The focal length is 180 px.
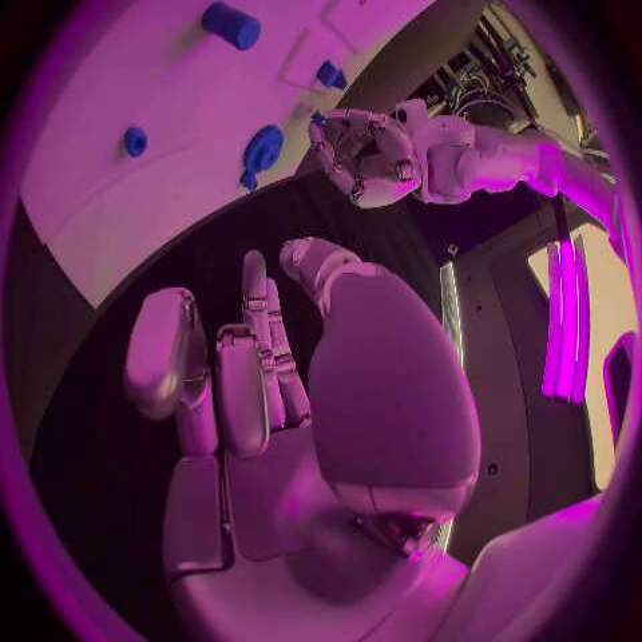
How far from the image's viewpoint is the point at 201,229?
8.07 inches

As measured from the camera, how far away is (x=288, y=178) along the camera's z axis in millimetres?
339

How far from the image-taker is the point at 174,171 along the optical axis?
10.7 centimetres

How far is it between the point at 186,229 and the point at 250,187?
98 mm

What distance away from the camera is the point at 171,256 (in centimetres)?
17.6

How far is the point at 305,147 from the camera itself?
0.283 meters

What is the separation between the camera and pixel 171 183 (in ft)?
0.372

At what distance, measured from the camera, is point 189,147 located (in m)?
0.103

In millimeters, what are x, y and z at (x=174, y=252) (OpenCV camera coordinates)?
(-181, -68, 178)

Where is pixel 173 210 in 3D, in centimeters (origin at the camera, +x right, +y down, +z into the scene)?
(-15.1, -9.1, 13.8)

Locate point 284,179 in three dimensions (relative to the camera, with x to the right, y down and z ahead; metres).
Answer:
(-0.069, -0.233, 0.328)

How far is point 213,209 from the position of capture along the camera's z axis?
204mm

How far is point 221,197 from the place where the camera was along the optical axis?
20.1 centimetres
